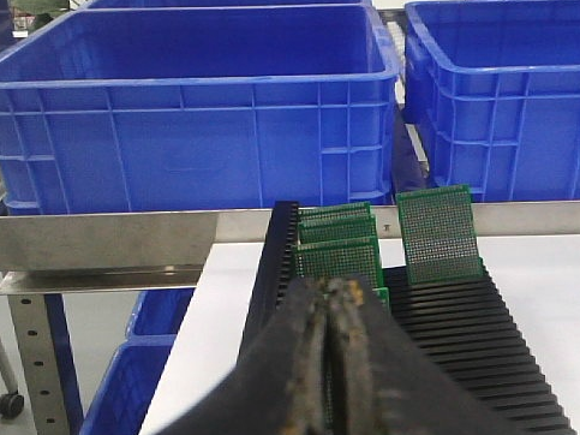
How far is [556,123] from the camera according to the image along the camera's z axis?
574 millimetres

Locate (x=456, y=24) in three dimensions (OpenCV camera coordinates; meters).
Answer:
(0.238, -0.275, 0.817)

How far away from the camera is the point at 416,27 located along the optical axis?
695 millimetres

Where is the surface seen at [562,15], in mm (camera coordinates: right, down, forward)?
(386, -286, 804)

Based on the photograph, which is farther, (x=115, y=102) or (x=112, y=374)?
(x=112, y=374)

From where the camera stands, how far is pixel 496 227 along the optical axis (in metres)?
0.624

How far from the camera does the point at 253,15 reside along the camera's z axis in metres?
0.827

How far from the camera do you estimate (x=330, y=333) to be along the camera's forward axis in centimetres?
11.1

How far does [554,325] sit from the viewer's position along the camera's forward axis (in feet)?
1.528

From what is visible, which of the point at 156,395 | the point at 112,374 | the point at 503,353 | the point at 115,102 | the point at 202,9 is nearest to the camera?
the point at 503,353

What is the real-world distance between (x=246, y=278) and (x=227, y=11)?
43.6 cm

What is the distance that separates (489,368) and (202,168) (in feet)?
1.170

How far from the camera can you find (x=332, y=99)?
1.862ft

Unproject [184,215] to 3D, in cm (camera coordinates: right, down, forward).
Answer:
(-11.2, -0.2, 63.5)

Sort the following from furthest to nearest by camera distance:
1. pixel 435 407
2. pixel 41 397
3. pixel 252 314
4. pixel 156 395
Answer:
pixel 41 397 → pixel 156 395 → pixel 252 314 → pixel 435 407

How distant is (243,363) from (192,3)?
113.1cm

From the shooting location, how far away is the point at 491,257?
0.572m

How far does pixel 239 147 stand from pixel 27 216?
0.781 feet

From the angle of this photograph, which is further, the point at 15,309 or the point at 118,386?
the point at 118,386

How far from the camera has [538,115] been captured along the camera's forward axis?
0.570 metres

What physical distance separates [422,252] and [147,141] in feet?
0.981

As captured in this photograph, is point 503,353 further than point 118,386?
No

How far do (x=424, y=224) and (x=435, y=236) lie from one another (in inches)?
0.52
